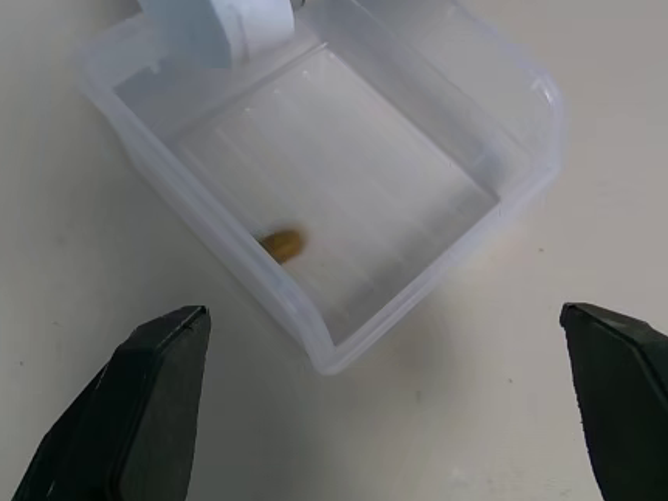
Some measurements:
Q1. Pixel <448, 278> from pixel <555, 275>, distance? Measure in centimeters. Roughly is fine.
A1. 4 centimetres

Q2. For this photo, is pixel <368, 118> or pixel <154, 366> closer to the camera?
A2. pixel <154, 366>

Q3. Between pixel <555, 275> and pixel <664, 404>, which is at greater depth?
A3. pixel <555, 275>

Q4. What's the spatial distance between pixel <395, 247> and pixel <154, 366>? Measure in centimeters. Roughly is fine.
A4. 11 centimetres

